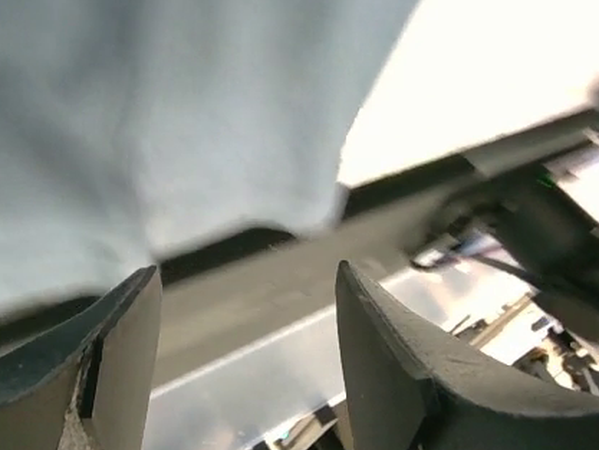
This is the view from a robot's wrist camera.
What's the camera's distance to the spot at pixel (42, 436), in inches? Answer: The spot at pixel (42, 436) sits about 2.5 in away.
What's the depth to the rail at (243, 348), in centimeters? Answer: The rail at (243, 348) sits about 38.8 cm away.
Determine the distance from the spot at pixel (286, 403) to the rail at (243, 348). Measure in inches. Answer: I'd say 12.0 in.
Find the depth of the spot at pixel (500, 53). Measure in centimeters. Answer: Estimated at 28.2 cm.
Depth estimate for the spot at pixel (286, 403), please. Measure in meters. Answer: Approximately 0.665 m.
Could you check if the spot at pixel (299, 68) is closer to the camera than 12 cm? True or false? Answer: False.
